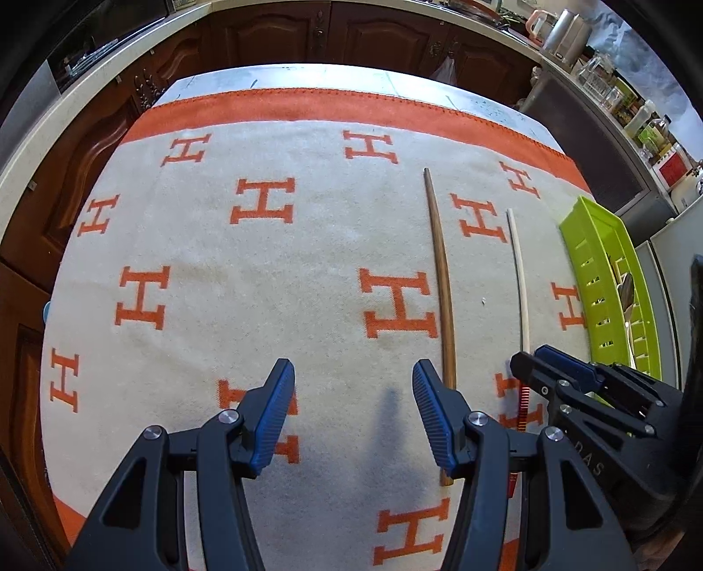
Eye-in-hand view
what depth is the brown chopstick at pixel (x=442, y=272) at
Roughly is fine. Tell me briefly.
Estimated at 18 centimetres.
What's the z-distance of pixel (x=249, y=169) from the camera? Roughly is fine. Tell me briefly.
19 centimetres, roughly.
What's the depth of pixel (x=453, y=344) in this frame? Roughly is fine. Tell me briefly.
It's 16 centimetres away.
If I'm looking through this camera, how far away is pixel (x=117, y=319)? Roughly is fine. Tell me briefly.
14 centimetres, roughly.
Which of pixel (x=203, y=121) or pixel (x=285, y=338) is the shorter distance from the camera? Tell me briefly.
pixel (x=285, y=338)
Pixel (x=534, y=334): more than 31 centimetres from the lens or not?
no
From the viewpoint of this shot, is pixel (x=347, y=78) under 18 centimetres away?
no
